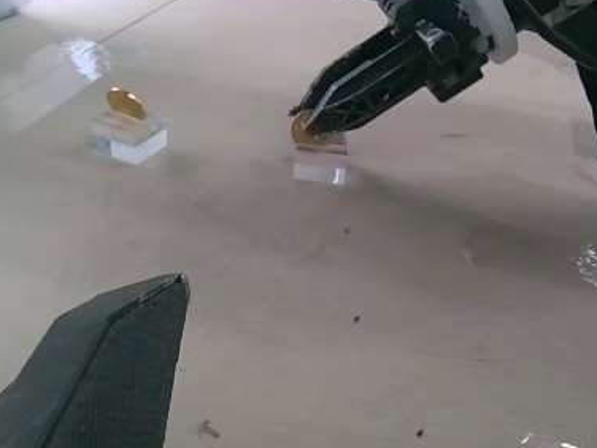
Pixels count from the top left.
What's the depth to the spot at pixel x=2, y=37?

About 49.5 cm.

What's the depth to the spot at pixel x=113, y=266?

About 27.9 cm.

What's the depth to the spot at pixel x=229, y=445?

About 20.5 cm.

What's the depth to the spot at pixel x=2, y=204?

About 31.3 cm.

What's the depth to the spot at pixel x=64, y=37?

About 51.0 cm.

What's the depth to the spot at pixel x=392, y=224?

About 32.4 cm.

